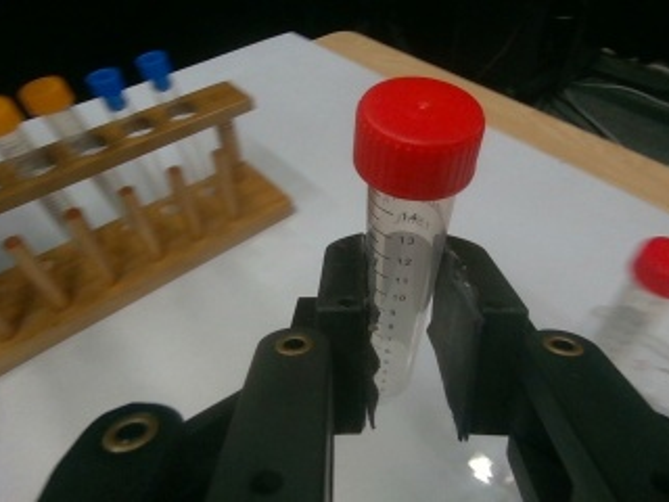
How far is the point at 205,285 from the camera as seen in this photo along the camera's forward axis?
30.9 cm

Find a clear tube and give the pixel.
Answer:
(406,283)

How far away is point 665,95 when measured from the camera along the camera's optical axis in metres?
1.635

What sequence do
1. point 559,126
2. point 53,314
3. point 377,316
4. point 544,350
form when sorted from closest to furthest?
point 544,350 < point 377,316 < point 53,314 < point 559,126

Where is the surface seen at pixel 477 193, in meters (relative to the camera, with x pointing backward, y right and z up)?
(-0.366, 0.117, 0.047)

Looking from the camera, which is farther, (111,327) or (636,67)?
(636,67)

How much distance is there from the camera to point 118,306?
295 mm

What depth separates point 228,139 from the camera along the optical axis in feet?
1.091

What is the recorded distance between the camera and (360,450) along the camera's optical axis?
230 millimetres

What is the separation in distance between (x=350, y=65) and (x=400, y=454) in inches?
17.46

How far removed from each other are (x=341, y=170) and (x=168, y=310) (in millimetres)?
184

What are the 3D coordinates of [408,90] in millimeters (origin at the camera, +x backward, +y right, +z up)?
(-64, 11, 23)

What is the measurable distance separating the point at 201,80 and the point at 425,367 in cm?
41.7

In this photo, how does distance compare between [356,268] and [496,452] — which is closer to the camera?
[356,268]

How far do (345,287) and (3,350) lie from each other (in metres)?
0.269

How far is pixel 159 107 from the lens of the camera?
0.303 metres

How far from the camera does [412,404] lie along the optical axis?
245 millimetres

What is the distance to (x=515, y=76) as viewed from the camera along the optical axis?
148.2 centimetres
